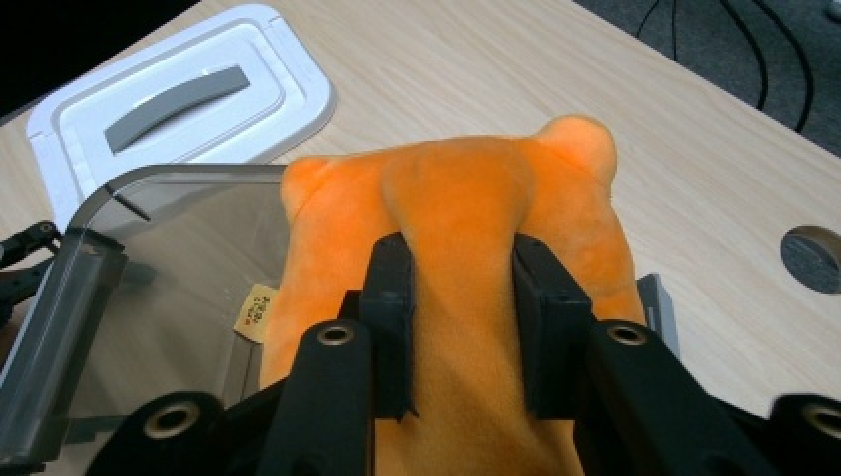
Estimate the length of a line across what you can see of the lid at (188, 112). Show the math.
Actual span ≈ 23.8 cm
Opposite edges: (44, 180), (308, 57)
Apparent span = √((308 − 44)² + (180 − 57)²) = 291 px
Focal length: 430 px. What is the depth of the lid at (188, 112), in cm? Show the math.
Depth = focal length × actual span / apparent span = 430 × 23.8 / 291 = 35.2 cm
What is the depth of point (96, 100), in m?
0.380
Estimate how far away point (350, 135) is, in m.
0.356
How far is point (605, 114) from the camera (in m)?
0.351
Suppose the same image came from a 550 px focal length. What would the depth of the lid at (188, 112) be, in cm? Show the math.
Depth = focal length × actual span / apparent span = 550 × 23.8 / 291 = 45.0 cm
